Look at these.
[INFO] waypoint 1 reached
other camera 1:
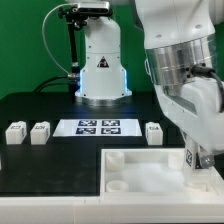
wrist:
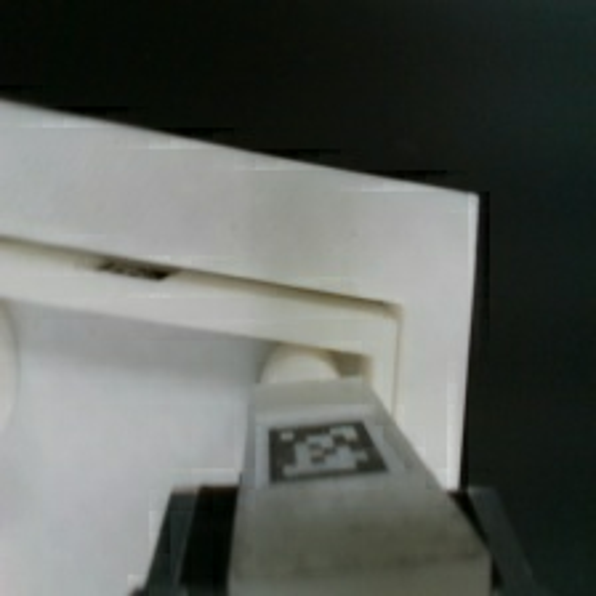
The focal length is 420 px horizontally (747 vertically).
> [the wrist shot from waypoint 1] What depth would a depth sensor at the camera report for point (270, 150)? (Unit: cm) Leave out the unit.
14.5
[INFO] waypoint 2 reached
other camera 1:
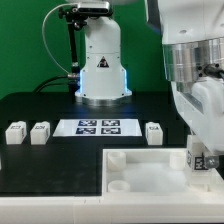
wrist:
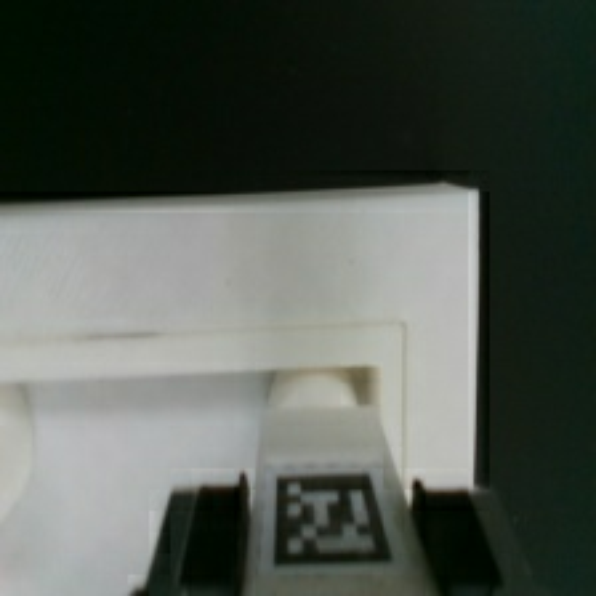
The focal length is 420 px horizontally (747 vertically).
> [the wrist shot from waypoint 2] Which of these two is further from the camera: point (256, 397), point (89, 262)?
point (256, 397)
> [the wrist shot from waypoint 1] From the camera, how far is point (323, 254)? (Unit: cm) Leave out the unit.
12.0
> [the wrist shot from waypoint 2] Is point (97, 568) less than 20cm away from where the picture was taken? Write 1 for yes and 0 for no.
1
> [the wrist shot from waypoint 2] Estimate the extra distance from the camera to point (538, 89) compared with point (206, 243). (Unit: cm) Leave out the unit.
2.4
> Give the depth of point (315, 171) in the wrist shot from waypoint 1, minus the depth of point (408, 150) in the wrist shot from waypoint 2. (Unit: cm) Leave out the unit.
-2.2
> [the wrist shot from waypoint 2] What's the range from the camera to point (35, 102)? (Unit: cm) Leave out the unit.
13.7
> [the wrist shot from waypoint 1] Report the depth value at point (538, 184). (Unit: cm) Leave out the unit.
15.0
